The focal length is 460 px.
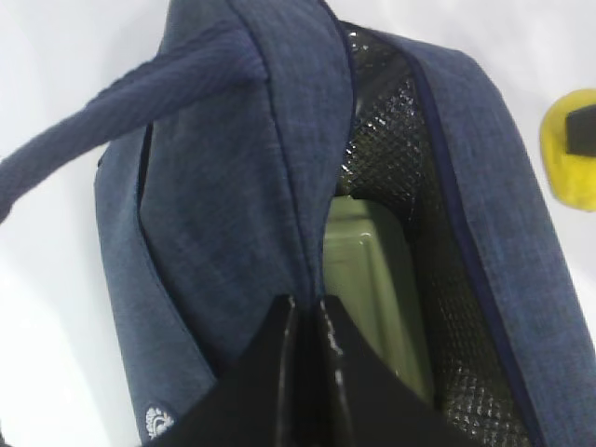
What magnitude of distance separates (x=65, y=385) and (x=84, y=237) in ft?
0.217

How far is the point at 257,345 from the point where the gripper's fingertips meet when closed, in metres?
0.026

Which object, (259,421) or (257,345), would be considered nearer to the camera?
(259,421)

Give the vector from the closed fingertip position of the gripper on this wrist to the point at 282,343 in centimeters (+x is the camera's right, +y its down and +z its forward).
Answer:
(-0.5, -0.3, -2.4)

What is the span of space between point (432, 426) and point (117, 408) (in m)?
0.186

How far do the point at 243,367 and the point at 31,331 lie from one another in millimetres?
159

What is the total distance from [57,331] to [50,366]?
0.048ft

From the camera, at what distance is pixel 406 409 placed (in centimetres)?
7.5

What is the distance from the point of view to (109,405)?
21.2 centimetres

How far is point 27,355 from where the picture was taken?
0.200 metres

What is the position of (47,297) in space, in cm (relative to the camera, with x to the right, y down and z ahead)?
(-11.3, 4.0, 20.8)

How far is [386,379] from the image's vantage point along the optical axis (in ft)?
0.272

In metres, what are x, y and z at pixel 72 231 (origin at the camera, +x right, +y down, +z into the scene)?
(-0.107, 0.011, 0.218)

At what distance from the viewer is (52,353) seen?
0.205 m

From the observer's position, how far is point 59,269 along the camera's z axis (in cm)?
21.3

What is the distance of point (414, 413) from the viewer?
2.91 inches

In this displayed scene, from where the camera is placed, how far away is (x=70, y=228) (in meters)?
0.218

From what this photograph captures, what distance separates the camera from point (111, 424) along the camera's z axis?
0.691ft

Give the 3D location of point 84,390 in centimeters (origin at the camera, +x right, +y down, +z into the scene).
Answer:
(-9.6, 8.2, 20.8)

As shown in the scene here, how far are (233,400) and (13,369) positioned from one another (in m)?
0.167
